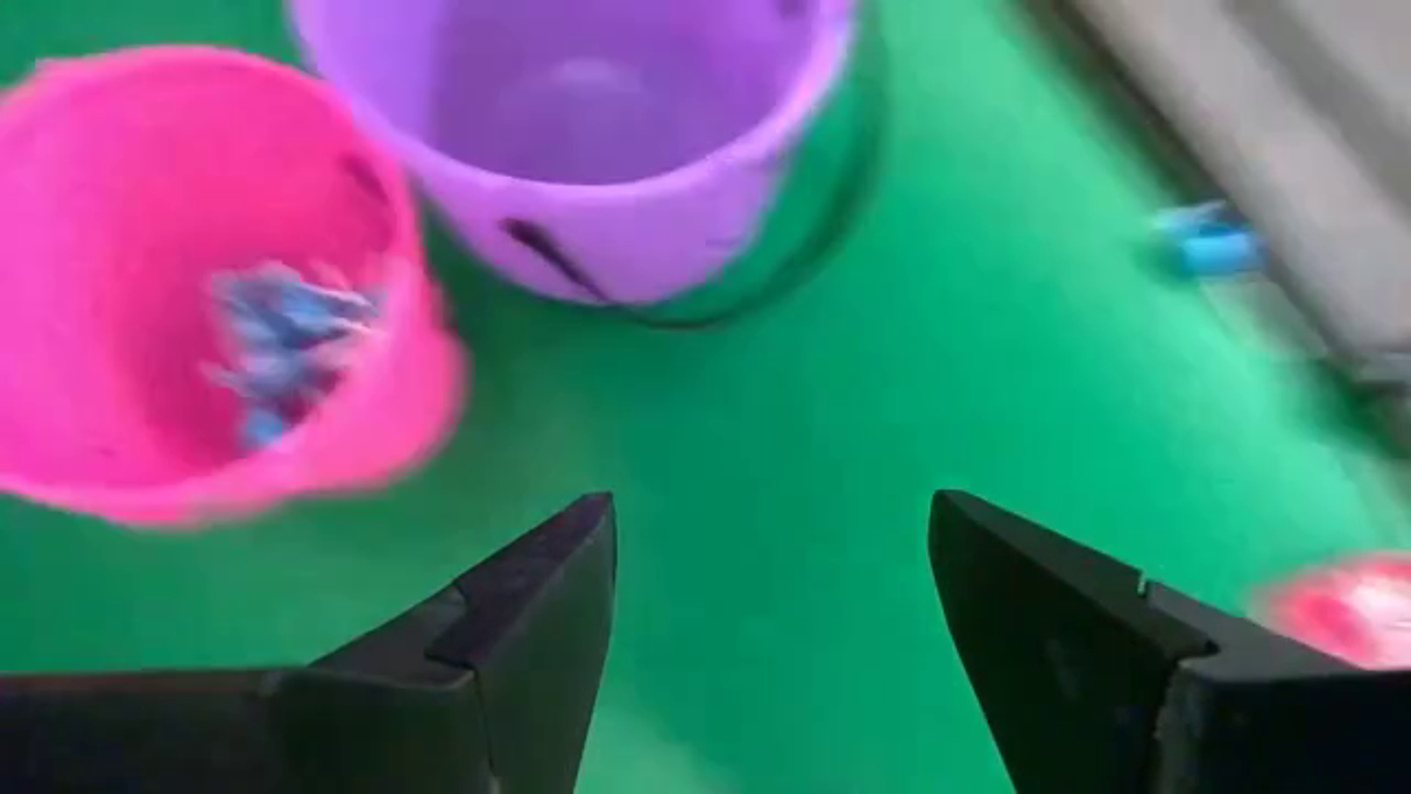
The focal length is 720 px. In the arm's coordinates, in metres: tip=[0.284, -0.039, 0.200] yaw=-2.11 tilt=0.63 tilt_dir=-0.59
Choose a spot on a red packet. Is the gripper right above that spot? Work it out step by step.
Red packet: at (1339, 607)
Spot straight below the gripper: (720, 573)
Error right in the image ≈ 0.279 m
Error up in the image ≈ -0.014 m
Image right, in the arm's axes = (cos(yaw), sin(yaw)) = (cos(-2.11), sin(-2.11)) = (-0.513, -0.858)
Image up, in the arm's axes = (-sin(yaw), cos(yaw)) = (0.858, -0.513)
Move = error right × image right + error up × image up = 0.279 × (-0.513, -0.858) + (-0.014) × (0.858, -0.513) = (-0.155, -0.232) m
Target = tip + move = (0.284, -0.039) + (-0.155, -0.232) = (0.129, -0.271) m
Length of the move = √((-0.155)² + (-0.232)²) = 0.279 m
Lined up (within 0.02 m)? 0.279 ≥ 0.02, so no
